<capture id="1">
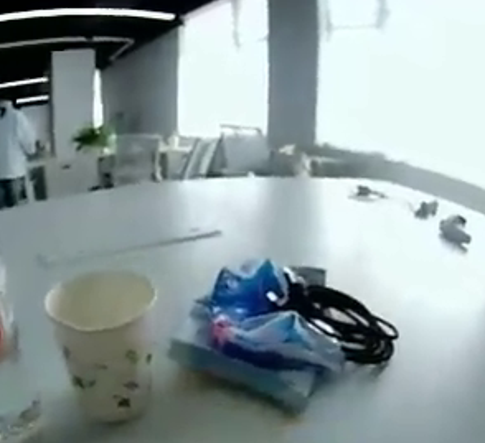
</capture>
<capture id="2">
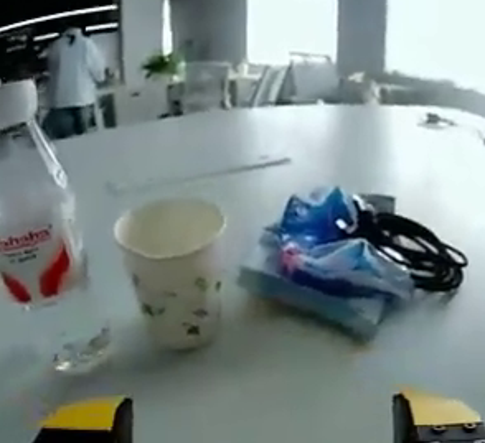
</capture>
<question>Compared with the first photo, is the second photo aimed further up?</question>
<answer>No.</answer>
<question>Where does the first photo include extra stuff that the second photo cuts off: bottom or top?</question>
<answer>Top.</answer>
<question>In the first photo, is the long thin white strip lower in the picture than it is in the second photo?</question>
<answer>Yes.</answer>
